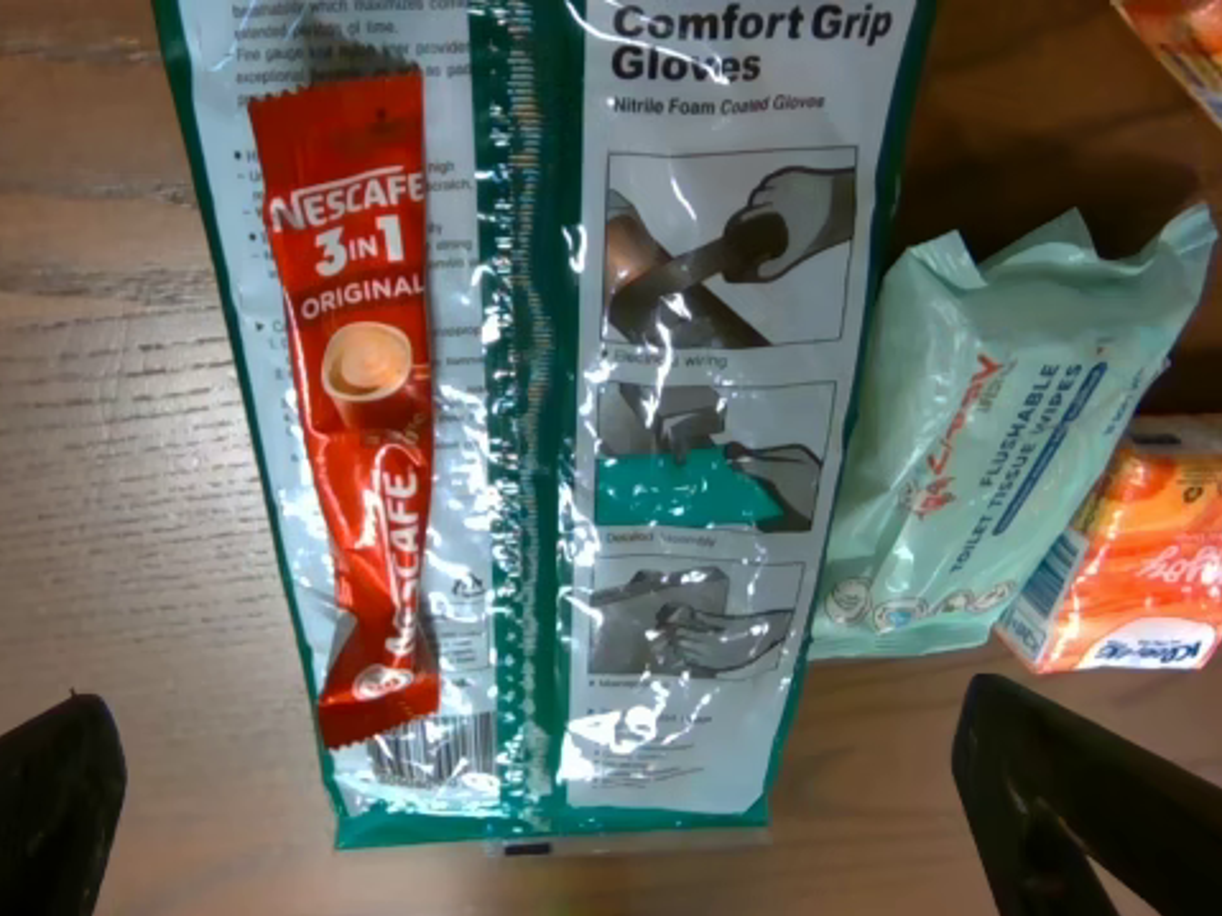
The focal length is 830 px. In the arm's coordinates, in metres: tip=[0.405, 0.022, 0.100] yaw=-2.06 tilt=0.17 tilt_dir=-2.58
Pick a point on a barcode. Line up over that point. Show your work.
Barcode: at (452, 748)
Where the gripper would land: (457, 399)
Gap right in the image ~ -0.005 m
Gap up in the image ~ -0.110 m
Image right, in the arm's axes = (cos(yaw), sin(yaw)) = (cos(-2.06), sin(-2.06)) = (-0.470, -0.883)
Image up, in the arm's axes = (-sin(yaw), cos(yaw)) = (0.883, -0.470)
Move = gap right * image right + gap up * image up = -0.005 * (-0.470, -0.883) + (-0.110) * (0.883, -0.470) = (-0.095, 0.056) m
Goal = tip + move = (0.405, 0.022) + (-0.095, 0.056) = (0.310, 0.078) m
Distance to move = sqrt((-0.095)**2 + 0.056**2) = 0.110 m
Lined up already (within 0.02 m)? 0.110 >= 0.02, so no
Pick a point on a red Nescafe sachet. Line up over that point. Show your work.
Red Nescafe sachet: at (360, 406)
Where the gripper would land: (457, 399)
Gap right in the image ~ -0.020 m
Gap up in the image ~ 0.003 m
Image right, in the arm's axes = (cos(yaw), sin(yaw)) = (cos(-2.06), sin(-2.06)) = (-0.470, -0.883)
Image up, in the arm's axes = (-sin(yaw), cos(yaw)) = (0.883, -0.470)
Move = gap right * image right + gap up * image up = -0.020 * (-0.470, -0.883) + 0.003 * (0.883, -0.470) = (0.012, 0.016) m
Goal = tip + move = (0.405, 0.022) + (0.012, 0.016) = (0.417, 0.038) m
Distance to move = sqrt(0.012**2 + 0.016**2) = 0.02000 m
Lined up already (within 0.02 m)? 0.02000 >= 0.02, so no
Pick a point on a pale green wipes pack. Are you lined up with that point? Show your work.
Pale green wipes pack: at (1001, 437)
Where the gripper would land: (457, 399)
Gap right in the image ~ 0.118 m
Gap up in the image ~ -0.009 m
Image right, in the arm's axes = (cos(yaw), sin(yaw)) = (cos(-2.06), sin(-2.06)) = (-0.470, -0.883)
Image up, in the arm's axes = (-sin(yaw), cos(yaw)) = (0.883, -0.470)
Move = gap right * image right + gap up * image up = 0.118 * (-0.470, -0.883) + (-0.009) * (0.883, -0.470) = (-0.063, -0.100) m
Goal = tip + move = (0.405, 0.022) + (-0.063, -0.100) = (0.342, -0.078) m
Distance to move = sqrt((-0.063)**2 + (-0.100)**2) = 0.118 m
Lined up (within 0.02 m)? 0.118 >= 0.02, so no
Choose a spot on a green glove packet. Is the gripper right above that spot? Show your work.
Green glove packet: at (695, 384)
Where the gripper would land: (457, 399)
Gap right in the image ~ 0.050 m
Gap up in the image ~ 0.004 m
Image right, in the arm's axes = (cos(yaw), sin(yaw)) = (cos(-2.06), sin(-2.06)) = (-0.470, -0.883)
Image up, in the arm's axes = (-sin(yaw), cos(yaw)) = (0.883, -0.470)
Move = gap right * image right + gap up * image up = 0.050 * (-0.470, -0.883) + 0.004 * (0.883, -0.470) = (-0.020, -0.046) m
Goal = tip + move = (0.405, 0.022) + (-0.020, -0.046) = (0.385, -0.024) m
Distance to move = sqrt((-0.020)**2 + (-0.046)**2) = 0.050 m
Lined up (within 0.02 m)? 0.050 >= 0.02, so no
